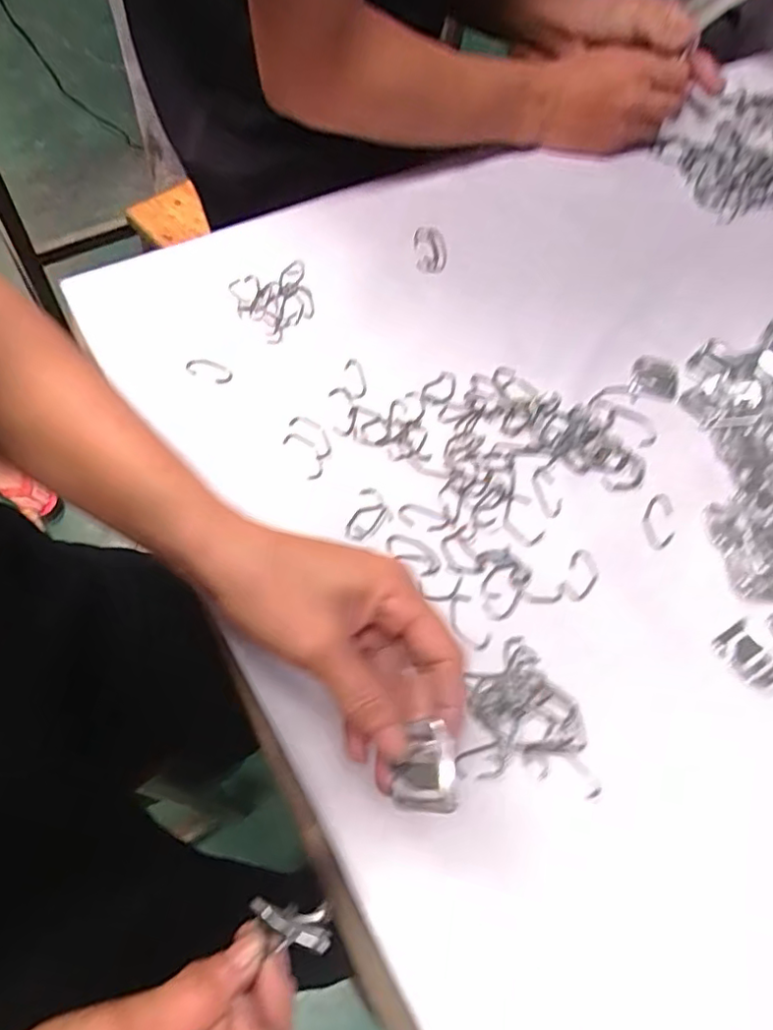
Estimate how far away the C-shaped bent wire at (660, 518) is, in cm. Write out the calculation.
Endpoints: (654, 495), (660, 550)
Real size ≈ 3.5 cm
Size in the image = √((660 − 654)² + (550 − 495)²) = 55 px
Focal length ≈ 590 px
Distance = focal length × real size / size in the image = 590 × 3.5 / 55 = 37.5 cm
